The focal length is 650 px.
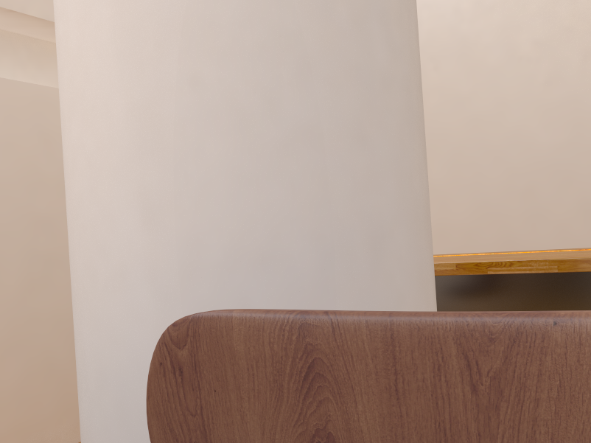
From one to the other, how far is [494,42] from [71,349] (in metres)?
3.74

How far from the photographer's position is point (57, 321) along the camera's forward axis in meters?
2.53

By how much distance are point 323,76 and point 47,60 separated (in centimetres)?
253

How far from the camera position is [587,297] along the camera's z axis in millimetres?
2816

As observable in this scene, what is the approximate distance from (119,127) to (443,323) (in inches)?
15.7

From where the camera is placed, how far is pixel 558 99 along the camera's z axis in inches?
180

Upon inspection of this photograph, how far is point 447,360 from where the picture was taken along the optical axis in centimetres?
34

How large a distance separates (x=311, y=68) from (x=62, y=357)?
7.29 feet

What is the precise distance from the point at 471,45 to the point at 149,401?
16.2ft

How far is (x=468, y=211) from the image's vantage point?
495cm

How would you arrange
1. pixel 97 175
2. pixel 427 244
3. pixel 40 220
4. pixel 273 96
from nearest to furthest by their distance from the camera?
1. pixel 273 96
2. pixel 97 175
3. pixel 427 244
4. pixel 40 220

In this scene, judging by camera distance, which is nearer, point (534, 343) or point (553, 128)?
point (534, 343)

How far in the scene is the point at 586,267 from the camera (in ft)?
7.04

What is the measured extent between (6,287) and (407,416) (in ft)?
7.51

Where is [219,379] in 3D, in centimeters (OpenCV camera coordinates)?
(-5, 10, 42)

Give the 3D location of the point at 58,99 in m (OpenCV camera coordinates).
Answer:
(-0.92, -0.47, 2.60)

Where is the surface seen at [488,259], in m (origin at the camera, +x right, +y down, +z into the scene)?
(0.72, 0.14, 2.40)

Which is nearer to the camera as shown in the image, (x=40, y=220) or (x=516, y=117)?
(x=40, y=220)

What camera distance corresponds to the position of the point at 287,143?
0.60 m

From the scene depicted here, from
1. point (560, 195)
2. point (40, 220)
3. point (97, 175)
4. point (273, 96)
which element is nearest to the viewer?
point (273, 96)

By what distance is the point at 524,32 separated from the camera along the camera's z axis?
4706mm

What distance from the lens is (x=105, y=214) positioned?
2.10 ft
